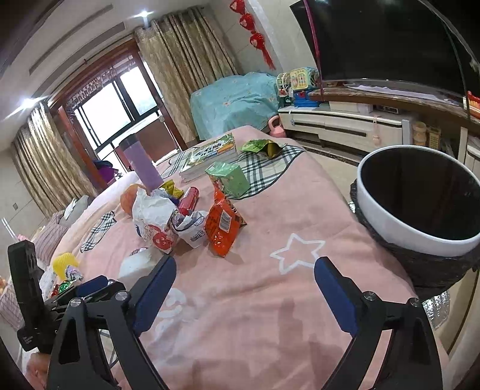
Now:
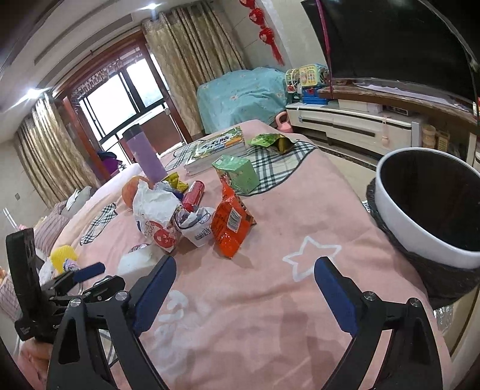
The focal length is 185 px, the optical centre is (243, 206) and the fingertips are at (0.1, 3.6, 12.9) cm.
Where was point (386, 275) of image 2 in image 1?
[367, 266]
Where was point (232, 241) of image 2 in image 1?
[224, 241]
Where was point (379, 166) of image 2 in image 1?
[360, 164]
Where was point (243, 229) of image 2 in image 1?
[233, 229]
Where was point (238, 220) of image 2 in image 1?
[229, 220]
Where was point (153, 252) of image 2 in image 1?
[152, 254]
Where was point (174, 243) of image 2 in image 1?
[172, 245]
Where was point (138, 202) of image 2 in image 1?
[137, 208]
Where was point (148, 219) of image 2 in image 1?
[147, 223]
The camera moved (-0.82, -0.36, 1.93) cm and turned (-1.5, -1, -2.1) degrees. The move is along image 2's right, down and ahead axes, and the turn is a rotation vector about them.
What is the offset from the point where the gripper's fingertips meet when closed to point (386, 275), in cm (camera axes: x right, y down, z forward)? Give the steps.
In image 1: (367, 266)
Lens distortion: too large to triangulate
Depth ≈ 11.6 cm
Right of the camera ≈ 12.4 cm
Down from the camera ≈ 6.0 cm
Offset = (right, down, depth) − fingertips = (12.4, 6.0, 11.6) − (0.1, 3.6, 12.9) = (12.3, 2.4, -1.3) cm
Would the fingertips close on that exact spot? no
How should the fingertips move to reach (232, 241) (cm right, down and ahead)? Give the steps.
In image 1: (224, 241)
Lens distortion: small
Corrected for the turn = (224, 241) rotated by (1.5, 1, 2.1) degrees = (226, 235)
Shift in x = 226 − 232 = -6 px, too small to triangulate
Depth ≈ 20.7 cm
Right of the camera = (x − centre x) × depth ÷ focal length = (232 − 243) × 20.7 ÷ 185 = -1.2 cm
Down from the camera = (y − centre y) × depth ÷ focal length = (241 − 206) × 20.7 ÷ 185 = 3.9 cm
Offset = (right, down, depth) − fingertips = (-1.2, 3.9, 20.7) − (0.1, 3.6, 12.9) = (-1.3, 0.3, 7.8) cm
Would the fingertips close on that exact spot? no
